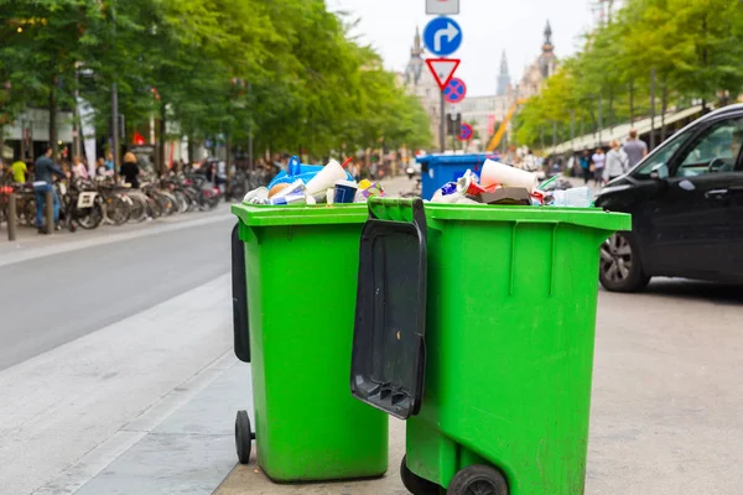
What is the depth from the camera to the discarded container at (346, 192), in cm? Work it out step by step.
Edge pixels: (334, 190), (357, 190)
Real span parallel to the image plane: about 9.3 cm
Span in the image = 357 - 334 = 23 px
Focal length: about 1270 px
Distance from the camera = focal length * real span / span in the image = 1270 * 9.3 / 23 = 513.5 cm
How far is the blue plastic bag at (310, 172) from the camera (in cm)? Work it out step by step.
Edge pixels: (266, 186), (352, 178)
Real span parallel to the image plane: about 38.0 cm
Span in the image = sqrt((352 - 266)^2 + (186 - 178)^2) = 86 px
Distance from the camera = focal length * real span / span in the image = 1270 * 38.0 / 86 = 561.2 cm
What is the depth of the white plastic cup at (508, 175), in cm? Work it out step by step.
Edge pixels: (481, 171), (536, 188)
Real span parallel to the image plane: about 21.4 cm
Span in the image = sqrt((536 - 481)^2 + (188 - 171)^2) = 58 px
Distance from the camera = focal length * real span / span in the image = 1270 * 21.4 / 58 = 468.6 cm
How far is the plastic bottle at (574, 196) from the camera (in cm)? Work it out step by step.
Edge pixels: (552, 196), (592, 196)
Real span parallel to the image plane: about 14.3 cm
Span in the image = 592 - 552 = 40 px
Distance from the camera = focal length * real span / span in the image = 1270 * 14.3 / 40 = 454.0 cm
